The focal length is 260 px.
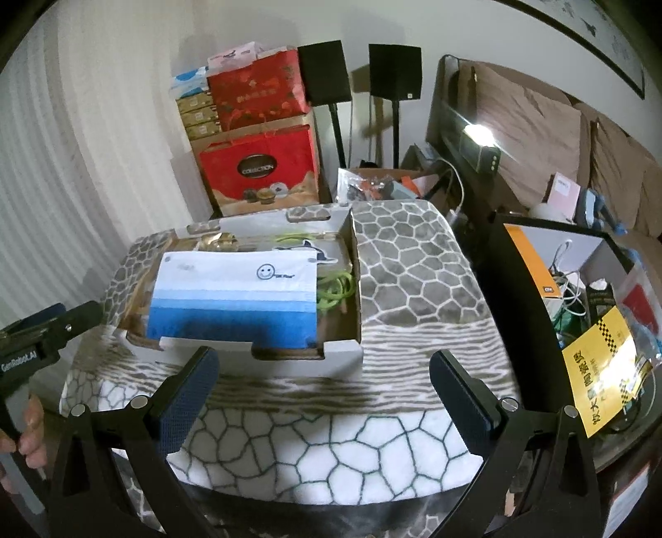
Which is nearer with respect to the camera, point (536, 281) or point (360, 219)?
point (536, 281)

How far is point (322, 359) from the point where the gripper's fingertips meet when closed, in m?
0.05

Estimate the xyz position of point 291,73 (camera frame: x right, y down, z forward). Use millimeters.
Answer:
(-94, -554, 535)

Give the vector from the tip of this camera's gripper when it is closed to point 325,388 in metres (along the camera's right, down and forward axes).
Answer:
(-0.001, 0.062, 0.079)

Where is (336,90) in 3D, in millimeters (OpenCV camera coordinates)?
(34, -577, 646)

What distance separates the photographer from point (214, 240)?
294 millimetres

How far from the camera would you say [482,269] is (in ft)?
1.09

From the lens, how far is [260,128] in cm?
64.2

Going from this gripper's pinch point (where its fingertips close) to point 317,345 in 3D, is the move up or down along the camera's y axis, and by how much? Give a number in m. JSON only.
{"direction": "down", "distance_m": 0.023}

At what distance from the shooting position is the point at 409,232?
344mm

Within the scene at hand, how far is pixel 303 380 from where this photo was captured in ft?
0.70

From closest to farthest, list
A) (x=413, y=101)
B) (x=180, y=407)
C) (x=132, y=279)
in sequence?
1. (x=180, y=407)
2. (x=132, y=279)
3. (x=413, y=101)

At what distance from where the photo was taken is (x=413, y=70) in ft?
2.06

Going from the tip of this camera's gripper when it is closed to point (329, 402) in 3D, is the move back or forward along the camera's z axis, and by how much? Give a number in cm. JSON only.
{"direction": "forward", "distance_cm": 6.9}

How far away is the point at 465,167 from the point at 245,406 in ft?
2.27

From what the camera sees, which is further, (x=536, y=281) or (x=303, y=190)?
(x=303, y=190)

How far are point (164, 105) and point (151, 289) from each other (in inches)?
26.38

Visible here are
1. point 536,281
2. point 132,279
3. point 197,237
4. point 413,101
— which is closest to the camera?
point 536,281

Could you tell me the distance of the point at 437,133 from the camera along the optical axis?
2.951 feet

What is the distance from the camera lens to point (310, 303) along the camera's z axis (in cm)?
22.3

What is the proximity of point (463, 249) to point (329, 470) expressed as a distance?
0.54 metres

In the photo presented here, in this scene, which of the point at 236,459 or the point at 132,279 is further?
the point at 132,279

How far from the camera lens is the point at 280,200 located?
0.74m

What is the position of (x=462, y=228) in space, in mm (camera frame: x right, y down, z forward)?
(326, -112, 536)

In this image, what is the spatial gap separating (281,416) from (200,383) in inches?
5.20

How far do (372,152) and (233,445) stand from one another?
3.814 feet

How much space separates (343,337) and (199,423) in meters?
0.16
